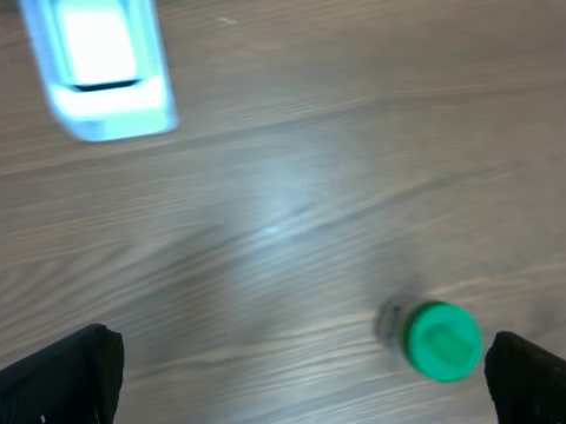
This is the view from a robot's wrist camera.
If I'm looking through this camera, how far away is the spot at pixel x=152, y=156?
Options: 39 cm | 85 cm | 18 cm

39 cm

Depth to the spot at pixel x=539, y=52, please.
Options: 78 cm | 133 cm | 46 cm

46 cm

If I'm looking through this camera, how far away is the spot at pixel x=251, y=289?
Options: 39 cm | 140 cm | 74 cm | 265 cm

39 cm

Judging by depth only, is the spot at pixel x=406, y=337 nearer to the viewer than the spot at pixel x=190, y=299?
Options: Yes | No

Yes

What's the distance to the spot at pixel x=303, y=139 from the camera position?
Options: 62 cm | 41 cm | 92 cm

41 cm

What's the camera's distance to the spot at pixel x=193, y=138?
Options: 20 cm | 5 cm | 10 cm | 40 cm

40 cm

Straight-line distance, the spot at pixel x=152, y=156 to the spot at pixel x=190, y=299?
Options: 15 cm | 32 cm | 7 cm | 3 cm

15 cm

